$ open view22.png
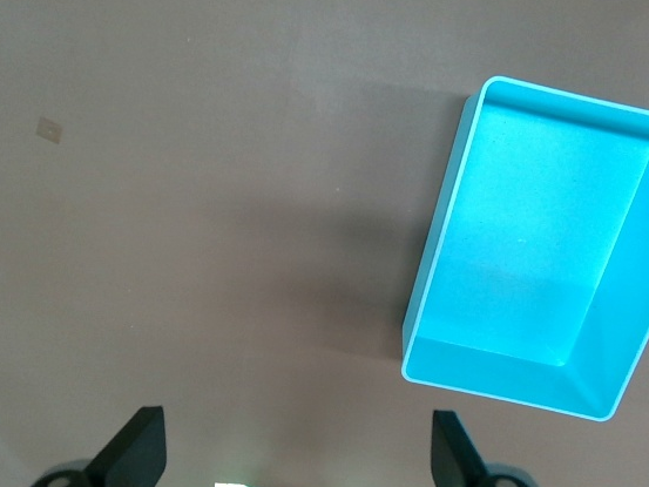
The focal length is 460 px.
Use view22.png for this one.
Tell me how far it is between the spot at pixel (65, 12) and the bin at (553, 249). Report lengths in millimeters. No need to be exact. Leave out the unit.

629

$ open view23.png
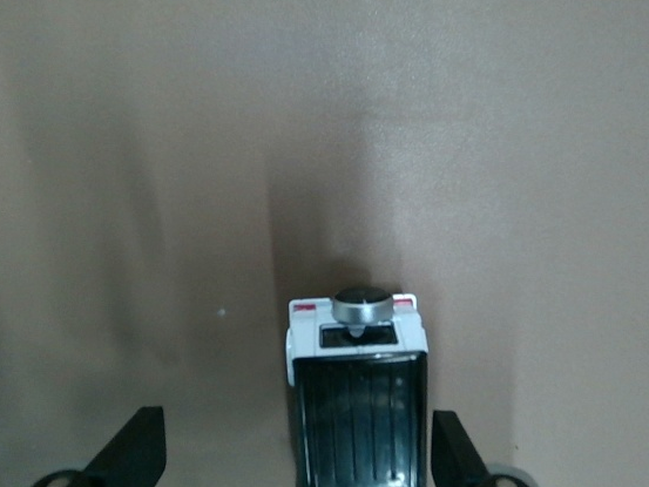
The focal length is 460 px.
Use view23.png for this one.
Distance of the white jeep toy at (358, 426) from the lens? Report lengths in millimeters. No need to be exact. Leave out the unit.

150

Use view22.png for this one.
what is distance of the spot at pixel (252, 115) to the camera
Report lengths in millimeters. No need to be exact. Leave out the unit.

531

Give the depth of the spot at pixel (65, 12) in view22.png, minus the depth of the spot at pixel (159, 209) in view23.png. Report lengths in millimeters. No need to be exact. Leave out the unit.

336

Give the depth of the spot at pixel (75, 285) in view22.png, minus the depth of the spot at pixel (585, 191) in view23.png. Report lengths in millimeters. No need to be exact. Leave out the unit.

420

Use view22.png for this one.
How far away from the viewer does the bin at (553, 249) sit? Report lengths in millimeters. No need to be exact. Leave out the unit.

544

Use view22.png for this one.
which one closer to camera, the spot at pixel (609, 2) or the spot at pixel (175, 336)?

spot at pixel (609, 2)

